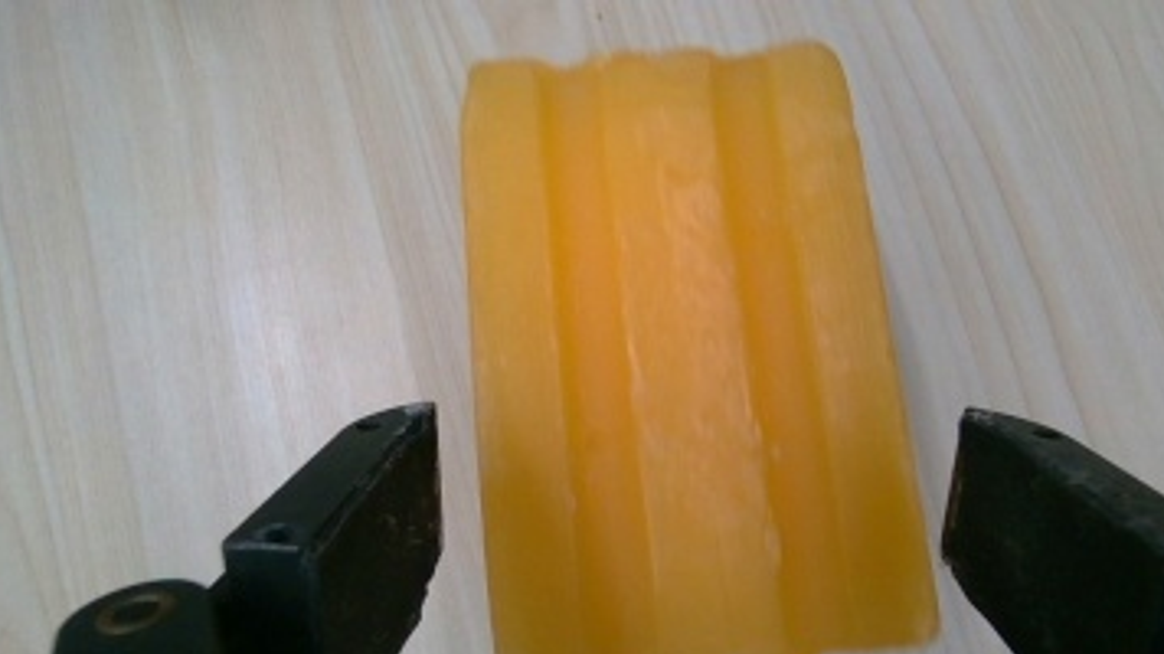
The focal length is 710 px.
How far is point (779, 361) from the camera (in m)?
0.117
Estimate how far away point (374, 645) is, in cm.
7.7
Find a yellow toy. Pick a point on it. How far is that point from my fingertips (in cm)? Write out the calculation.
Where the fingertips would meet: pixel (679, 433), depth ≈ 11.2 cm
Yellow toy: pixel (691, 358), depth ≈ 11.6 cm
Ahead = object depth − fingertip depth = 11.6 − 11.2 = 0.4 cm
Right of the fingertips ≈ 0.2 cm
Down from the fingertips ≈ -1.2 cm
Distance = √(ahead² + right² + down²) = √(0.4² + 0.2² + (-1.2)²) = 1.3 cm
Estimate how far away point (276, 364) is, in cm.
20.1
